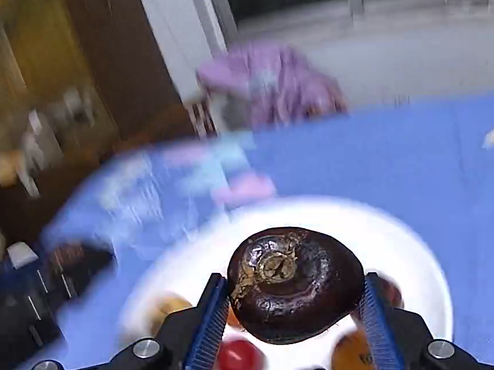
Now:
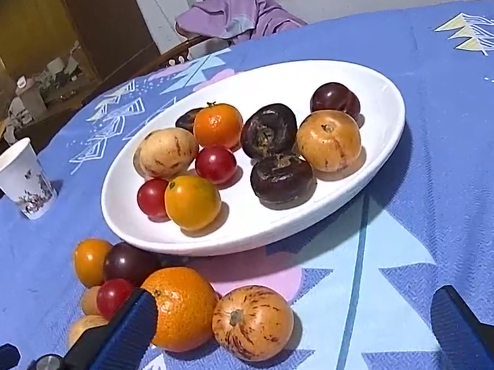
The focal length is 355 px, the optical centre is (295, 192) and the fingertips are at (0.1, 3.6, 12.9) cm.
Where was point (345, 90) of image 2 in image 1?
[387, 284]
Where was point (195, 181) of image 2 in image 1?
out of view
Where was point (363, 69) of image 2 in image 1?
[406, 237]
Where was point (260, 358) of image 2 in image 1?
out of view
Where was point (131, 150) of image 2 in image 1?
[148, 303]
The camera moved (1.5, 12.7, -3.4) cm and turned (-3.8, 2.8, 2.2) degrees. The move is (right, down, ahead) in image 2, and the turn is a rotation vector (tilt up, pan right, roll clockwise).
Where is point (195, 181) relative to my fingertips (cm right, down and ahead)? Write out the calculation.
Match in image 1: out of view, so can't triangulate
Depth ≈ 22.6 cm
Right of the camera ≈ -6.6 cm
Down from the camera ≈ -0.7 cm
Offset = (right, down, depth) - fingertips = (-6.6, -0.7, 22.6) - (0.1, 3.6, 12.9) = (-6.7, -4.3, 9.7) cm
Is that point where the fingertips would close? no
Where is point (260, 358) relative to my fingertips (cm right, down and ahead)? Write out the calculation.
Match in image 1: out of view, so can't triangulate
Depth ≈ 15.4 cm
Right of the camera ≈ -1.7 cm
Down from the camera ≈ 7.8 cm
Offset = (right, down, depth) - fingertips = (-1.7, 7.8, 15.4) - (0.1, 3.6, 12.9) = (-1.8, 4.2, 2.5) cm
Is that point where the fingertips would close? no
